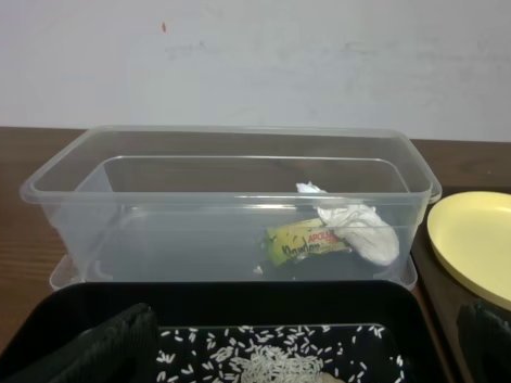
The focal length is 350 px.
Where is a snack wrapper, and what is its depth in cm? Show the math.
Location: (302, 241)
Opposite edges: (266, 248), (331, 233)
Span in pixels = √((331 - 266)² + (248 - 233)²) = 67 px
Actual span ≈ 5.5 cm
Depth = focal length · actual span / span in pixels = 350 · 5.5 / 67 = 28.7 cm
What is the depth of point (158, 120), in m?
0.58
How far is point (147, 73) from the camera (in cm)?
54.3
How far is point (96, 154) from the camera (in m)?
0.33
